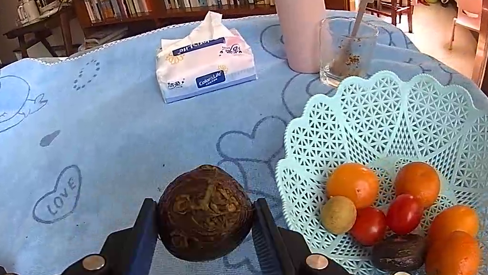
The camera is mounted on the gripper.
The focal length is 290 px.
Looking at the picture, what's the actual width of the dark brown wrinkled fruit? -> 0.038m or so.
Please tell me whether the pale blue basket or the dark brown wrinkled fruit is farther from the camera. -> The pale blue basket is more distant.
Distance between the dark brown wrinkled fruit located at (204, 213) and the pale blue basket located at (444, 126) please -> I get 0.247m.
